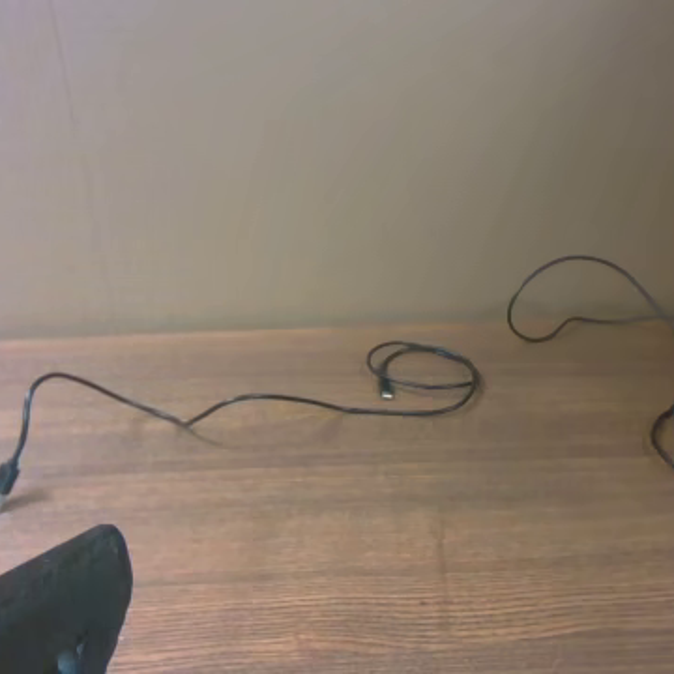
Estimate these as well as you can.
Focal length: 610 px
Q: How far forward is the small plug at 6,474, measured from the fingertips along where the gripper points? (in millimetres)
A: 237 millimetres along the approach axis.
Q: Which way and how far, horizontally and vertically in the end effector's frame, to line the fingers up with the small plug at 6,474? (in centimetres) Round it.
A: The gripper should go 27 centimetres left and 17 centimetres down.
